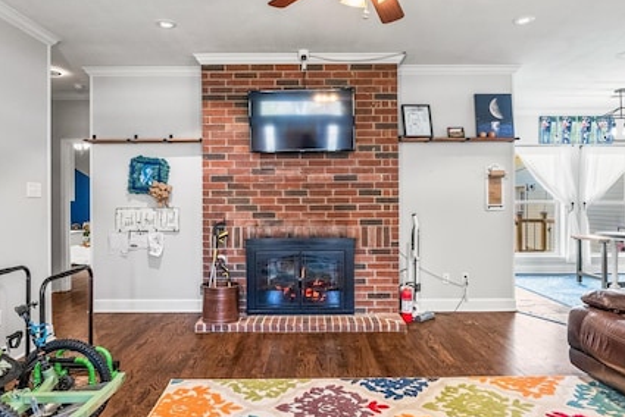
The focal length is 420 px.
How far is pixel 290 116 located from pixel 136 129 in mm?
1665

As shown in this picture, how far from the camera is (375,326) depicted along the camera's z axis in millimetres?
3757

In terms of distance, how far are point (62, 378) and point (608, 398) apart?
118 inches

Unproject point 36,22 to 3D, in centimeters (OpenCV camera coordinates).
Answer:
(-212, -142, 315)

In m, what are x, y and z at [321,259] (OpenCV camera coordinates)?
(0.08, 0.48, 4.04)

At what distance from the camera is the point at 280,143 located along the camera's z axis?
13.0 feet

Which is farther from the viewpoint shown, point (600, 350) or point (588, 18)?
point (588, 18)

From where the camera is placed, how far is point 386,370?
2.88 meters

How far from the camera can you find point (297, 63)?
4.01 m

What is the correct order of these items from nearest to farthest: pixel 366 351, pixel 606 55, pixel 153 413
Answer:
1. pixel 153 413
2. pixel 366 351
3. pixel 606 55

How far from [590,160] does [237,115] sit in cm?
554

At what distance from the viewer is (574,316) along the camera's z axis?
276 centimetres

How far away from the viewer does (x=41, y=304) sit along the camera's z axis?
2432 millimetres

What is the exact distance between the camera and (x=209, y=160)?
4046 millimetres

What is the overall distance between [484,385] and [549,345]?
1.10 meters

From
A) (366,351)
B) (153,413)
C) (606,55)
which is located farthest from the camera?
(606,55)

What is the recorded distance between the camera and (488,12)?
3.10m

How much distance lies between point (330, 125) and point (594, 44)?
2452 mm

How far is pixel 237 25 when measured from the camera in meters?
3.27

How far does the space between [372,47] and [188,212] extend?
2404 mm

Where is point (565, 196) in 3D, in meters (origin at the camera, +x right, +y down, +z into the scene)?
(3.86, -0.19, 6.59)

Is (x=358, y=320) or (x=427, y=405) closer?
(x=427, y=405)

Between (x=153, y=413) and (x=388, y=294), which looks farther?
(x=388, y=294)
